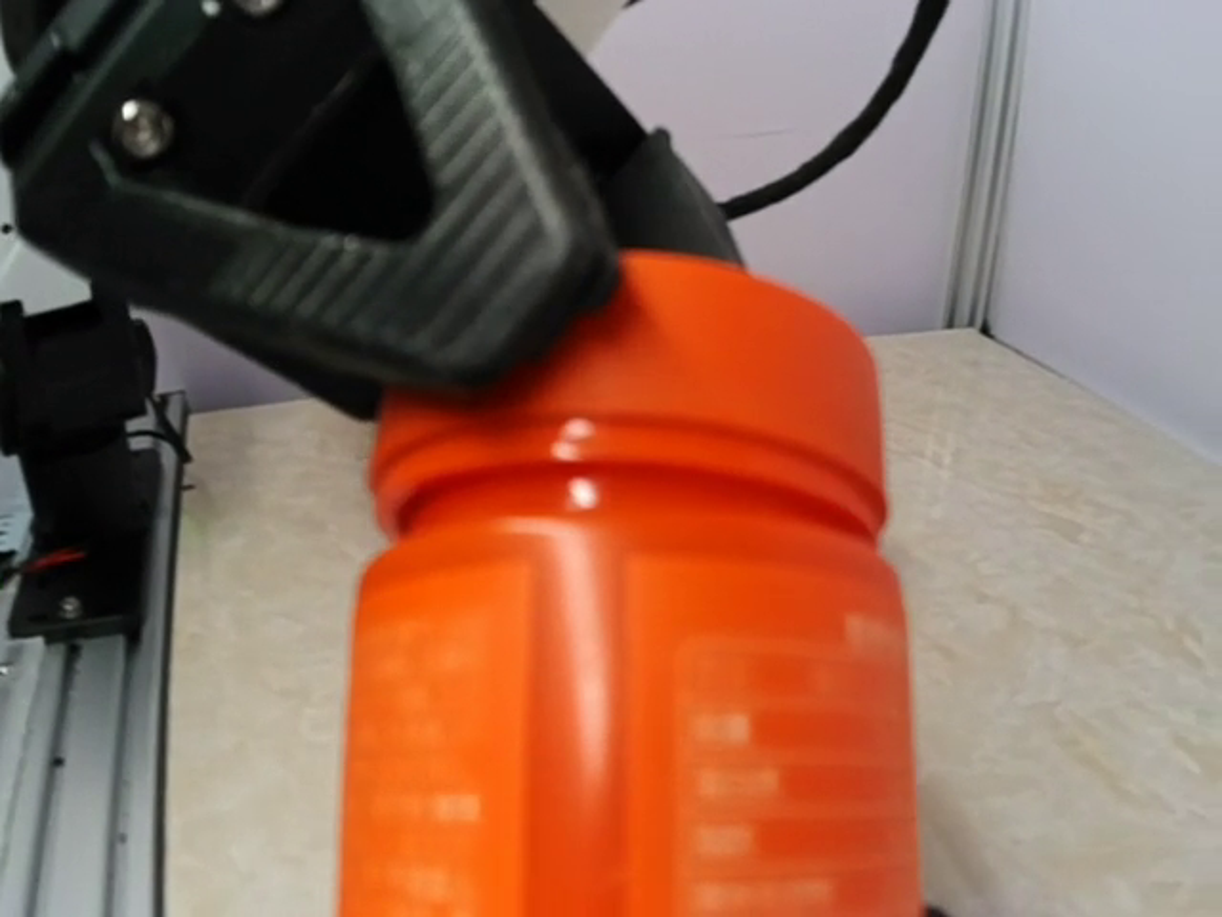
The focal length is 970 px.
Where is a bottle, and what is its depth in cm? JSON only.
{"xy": [631, 644], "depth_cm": 6.4}
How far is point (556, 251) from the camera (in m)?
0.070
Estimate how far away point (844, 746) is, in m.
0.067
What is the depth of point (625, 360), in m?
0.071
